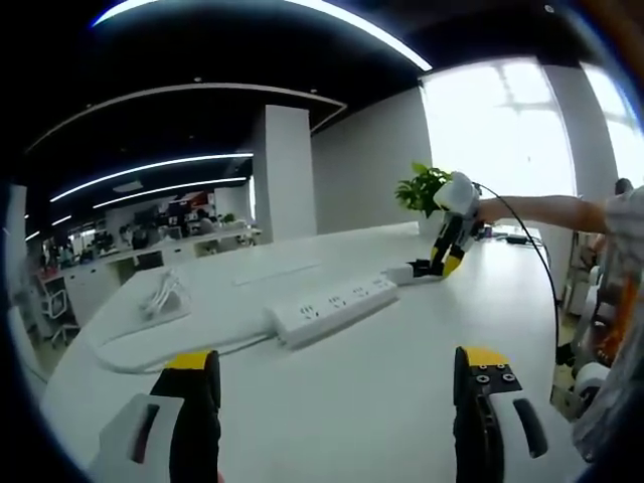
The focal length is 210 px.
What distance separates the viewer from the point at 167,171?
372.6cm

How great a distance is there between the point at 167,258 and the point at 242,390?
2.338m

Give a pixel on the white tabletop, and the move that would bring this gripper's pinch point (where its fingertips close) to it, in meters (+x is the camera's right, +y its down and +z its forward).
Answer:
(343,401), offset (0.012, 0.072, 0.020)

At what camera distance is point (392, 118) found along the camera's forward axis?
243.1cm

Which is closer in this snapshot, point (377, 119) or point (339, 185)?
point (377, 119)

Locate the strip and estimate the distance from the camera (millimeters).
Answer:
[331,307], 278 millimeters

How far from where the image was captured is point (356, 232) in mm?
1226

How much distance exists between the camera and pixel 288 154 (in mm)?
2910

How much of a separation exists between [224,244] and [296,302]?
111.78 inches

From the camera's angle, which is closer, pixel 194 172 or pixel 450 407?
pixel 450 407

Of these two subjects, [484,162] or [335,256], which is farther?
[484,162]

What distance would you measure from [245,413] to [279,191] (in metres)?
3.054

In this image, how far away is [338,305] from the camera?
0.927 ft

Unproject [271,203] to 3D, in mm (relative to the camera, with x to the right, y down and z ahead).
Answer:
(-859, -693, 2887)

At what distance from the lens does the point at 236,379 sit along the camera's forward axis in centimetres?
17.3

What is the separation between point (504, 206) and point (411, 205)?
706mm

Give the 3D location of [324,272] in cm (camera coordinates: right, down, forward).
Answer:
(-1.9, 5.0, 54.4)

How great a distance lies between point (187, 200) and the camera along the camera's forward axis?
395.8 centimetres

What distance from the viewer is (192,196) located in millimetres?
4025
